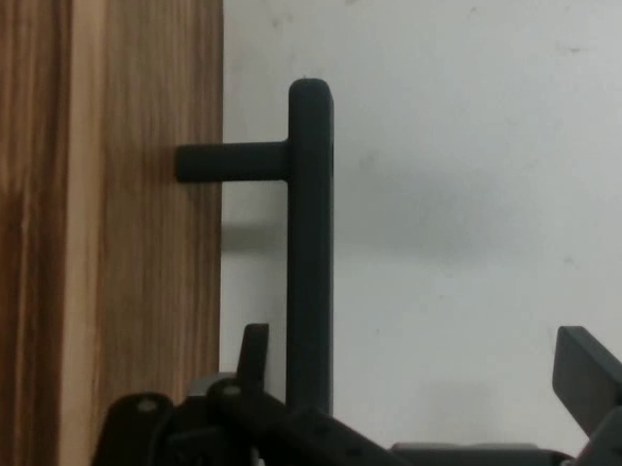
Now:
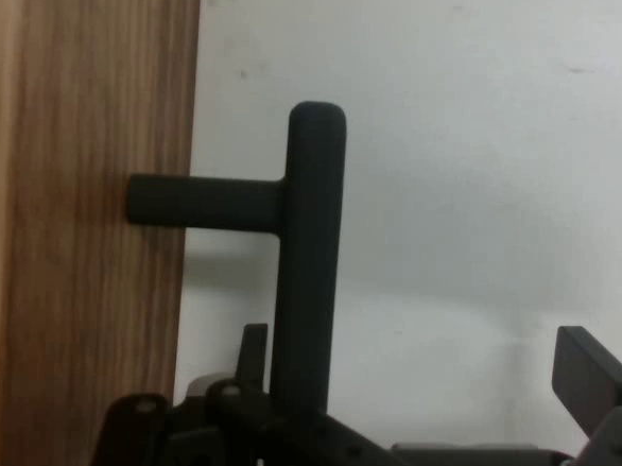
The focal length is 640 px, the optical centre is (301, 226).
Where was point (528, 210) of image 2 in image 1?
[543, 169]
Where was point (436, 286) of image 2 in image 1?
[471, 237]
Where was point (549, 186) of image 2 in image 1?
[559, 148]
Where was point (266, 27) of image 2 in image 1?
[319, 40]
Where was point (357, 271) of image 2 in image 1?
[403, 229]
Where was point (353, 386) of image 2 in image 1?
[407, 325]
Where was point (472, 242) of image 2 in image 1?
[499, 199]
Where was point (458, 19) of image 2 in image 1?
[474, 21]
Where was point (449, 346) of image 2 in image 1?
[485, 286]
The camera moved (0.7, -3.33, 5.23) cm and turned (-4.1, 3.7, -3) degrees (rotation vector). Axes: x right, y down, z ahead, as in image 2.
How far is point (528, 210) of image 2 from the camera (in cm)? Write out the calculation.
Match in image 1: (543, 169)
Lens distortion: small
Without the rotation = (543, 169) rotated by (4.1, -3.7, 3) degrees = (502, 136)
Parallax in y = 136 − 210 = -74 px
Pixels from centre = 136 − 226 = -90 px
Depth = (focal length × move down − pixels from centre × move ahead) ÷ parallax = (640 × (-3.33) − (-90) × 5.23) ÷ (-74) = (-2131.2 − (-470.7)) ÷ (-74) = -1660.5 ÷ (-74) = 22.4 cm
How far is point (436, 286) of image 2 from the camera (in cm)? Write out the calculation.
Match in image 1: (471, 237)
Lens distortion: small
Without the rotation = (471, 237) rotated by (4.1, -3.7, 3) degrees = (428, 199)
Parallax in y = 199 − 286 = -87 px
Pixels from centre = 199 − 226 = -27 px
Depth = (focal length × move down − pixels from centre × move ahead) ÷ parallax = (640 × (-3.33) − (-27) × 5.23) ÷ (-87) = (-2131.2 − (-141.21)) ÷ (-87) = -1989.99 ÷ (-87) = 22.9 cm
